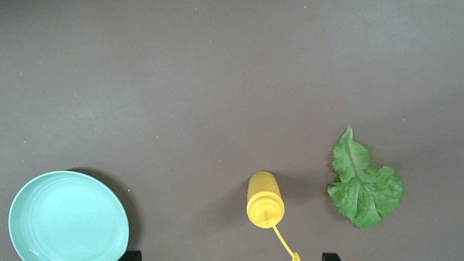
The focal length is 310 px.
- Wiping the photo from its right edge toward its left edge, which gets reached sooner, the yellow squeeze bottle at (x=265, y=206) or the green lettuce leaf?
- the green lettuce leaf
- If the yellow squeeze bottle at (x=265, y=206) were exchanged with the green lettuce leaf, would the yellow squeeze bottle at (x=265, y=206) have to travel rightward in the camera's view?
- yes
